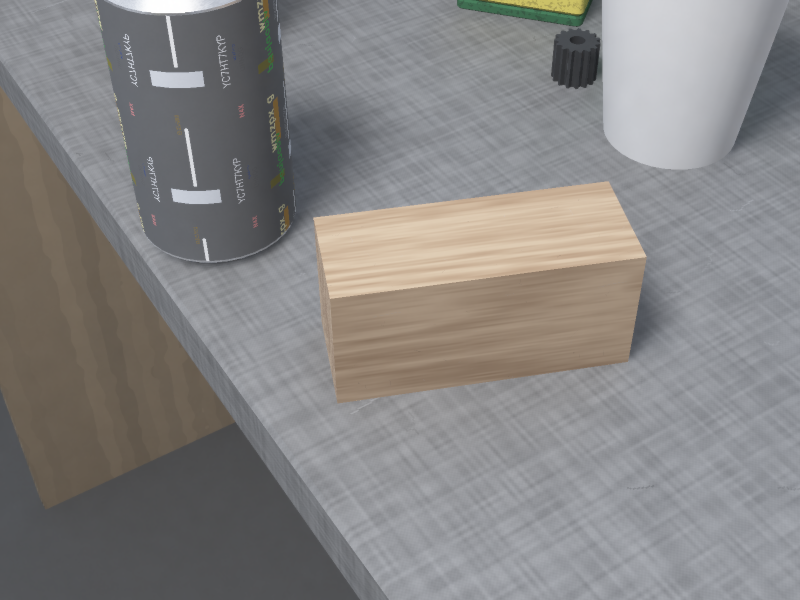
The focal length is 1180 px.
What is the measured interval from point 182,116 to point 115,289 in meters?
0.97

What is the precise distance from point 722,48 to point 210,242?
0.725 ft

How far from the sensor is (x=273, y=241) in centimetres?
48.9

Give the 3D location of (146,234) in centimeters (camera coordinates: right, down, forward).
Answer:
(-10.5, -2.7, 49.2)

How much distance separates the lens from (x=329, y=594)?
56.05 inches

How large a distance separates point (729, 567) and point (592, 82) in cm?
27.8

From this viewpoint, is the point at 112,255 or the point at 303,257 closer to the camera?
the point at 303,257

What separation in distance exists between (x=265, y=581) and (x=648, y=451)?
1093 millimetres

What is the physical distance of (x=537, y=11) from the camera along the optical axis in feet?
2.04

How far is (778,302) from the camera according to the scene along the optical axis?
0.47m

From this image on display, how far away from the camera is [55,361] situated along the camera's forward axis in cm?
138.0

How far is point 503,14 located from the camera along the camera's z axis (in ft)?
2.06

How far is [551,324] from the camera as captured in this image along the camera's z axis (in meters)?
0.42

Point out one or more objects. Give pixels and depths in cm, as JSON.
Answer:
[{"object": "gear", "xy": [575, 58], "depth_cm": 56.8}]

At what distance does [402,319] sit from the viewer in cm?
40.8

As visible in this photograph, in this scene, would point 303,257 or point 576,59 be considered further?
point 576,59

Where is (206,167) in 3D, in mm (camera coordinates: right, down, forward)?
(-73, -50, 449)

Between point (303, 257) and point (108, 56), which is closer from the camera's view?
point (108, 56)
